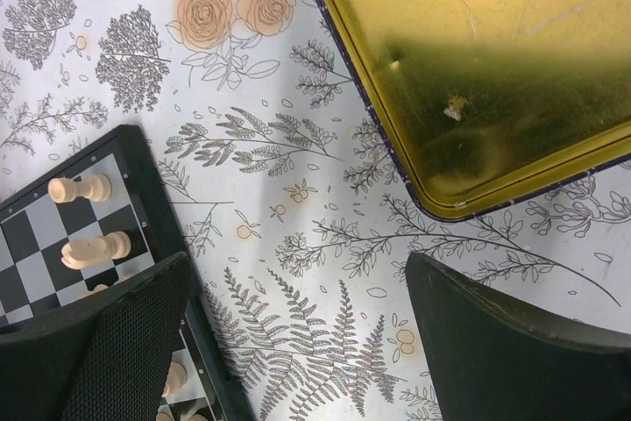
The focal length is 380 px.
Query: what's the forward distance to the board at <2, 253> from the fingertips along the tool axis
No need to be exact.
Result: 8cm.
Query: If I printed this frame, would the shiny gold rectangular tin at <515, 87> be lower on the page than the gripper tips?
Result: No.
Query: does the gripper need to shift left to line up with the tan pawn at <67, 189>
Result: Yes.
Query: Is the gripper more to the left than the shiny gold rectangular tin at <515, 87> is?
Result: Yes.
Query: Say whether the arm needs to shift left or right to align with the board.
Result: Left.
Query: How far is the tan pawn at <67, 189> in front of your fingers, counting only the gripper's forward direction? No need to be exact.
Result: 6cm.
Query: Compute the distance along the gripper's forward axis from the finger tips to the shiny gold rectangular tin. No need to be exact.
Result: 6cm.
